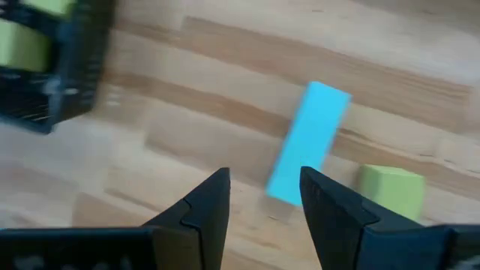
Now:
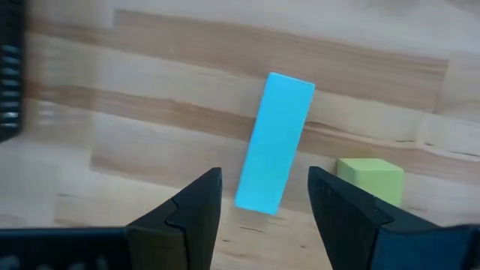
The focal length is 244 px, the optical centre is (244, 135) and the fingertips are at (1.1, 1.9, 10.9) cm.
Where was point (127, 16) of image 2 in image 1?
[195, 22]
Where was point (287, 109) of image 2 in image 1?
[324, 114]
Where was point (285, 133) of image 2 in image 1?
[320, 134]
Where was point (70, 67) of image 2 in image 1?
[140, 59]
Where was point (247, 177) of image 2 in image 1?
[281, 169]
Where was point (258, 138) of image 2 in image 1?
[293, 137]
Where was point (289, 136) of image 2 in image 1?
[321, 138]
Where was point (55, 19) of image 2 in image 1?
[135, 19]
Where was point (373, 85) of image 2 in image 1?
[401, 102]
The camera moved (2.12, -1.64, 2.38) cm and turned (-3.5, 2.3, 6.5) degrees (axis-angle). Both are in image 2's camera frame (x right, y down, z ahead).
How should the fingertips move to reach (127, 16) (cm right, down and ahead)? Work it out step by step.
Match in image 1: (195, 22)
Lens distortion: small
Without the rotation = (195, 22) rotated by (3.5, -2.3, -6.5) degrees = (169, 9)
Parallax in x = 169 - 127 = 42 px
Pixels from centre = 169 - 244 = -75 px
Depth = (focal length * move right - pixels from centre * move ahead) / parallax = (244 * 2.12 - (-75) * 2.38) / 42 = (517.28 - (-178.5)) / 42 = 695.78 / 42 = 16.6 cm
Right of the camera ~ -8.0 cm
Down from the camera ~ -8.2 cm
Offset = (right, down, depth) - fingertips = (-8.0, -8.2, 16.6) - (1.1, 1.9, 10.9) = (-9.1, -10.1, 5.7) cm
Is that point where the fingertips would close? no
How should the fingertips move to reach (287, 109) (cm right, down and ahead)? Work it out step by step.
Match in image 1: (324, 114)
Lens distortion: small
Without the rotation = (324, 114) rotated by (3.5, -2.3, -6.5) degrees = (310, 91)
Parallax in x = 310 - 287 = 23 px
Pixels from centre = 310 - 244 = 66 px
Depth = (focal length * move right - pixels from centre * move ahead) / parallax = (244 * 2.12 - 66 * 2.38) / 23 = (517.28 - 157.08) / 23 = 360.2 / 23 = 15.7 cm
Right of the camera = (x - centre x) * depth / focal length = (287 - 244) * 15.7 / 244 = 2.8 cm
Down from the camera = (y - centre y) * depth / focal length = (109 - 135) * 15.7 / 244 = -1.7 cm
Offset = (right, down, depth) - fingertips = (2.8, -1.7, 15.7) - (1.1, 1.9, 10.9) = (1.7, -3.6, 4.8) cm
Is that point where the fingertips would close? no
